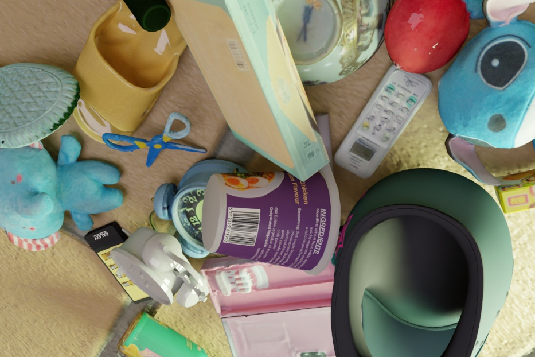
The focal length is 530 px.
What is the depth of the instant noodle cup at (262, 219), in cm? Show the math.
Opposite edges: (201, 219), (339, 219)
True size across the view ≈ 15.1 cm
Size in the image = 339 - 201 = 138 px
Distance = focal length * true size / size in the image = 530 * 15.1 / 138 = 58.0 cm
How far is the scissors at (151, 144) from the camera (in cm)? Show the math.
Opposite edges: (105, 144), (190, 122)
True size across the view ≈ 10.6 cm
Size in the image = sqrt((190 - 105)^2 + (144 - 122)^2) = 88 px
Distance = focal length * true size / size in the image = 530 * 10.6 / 88 = 63.8 cm
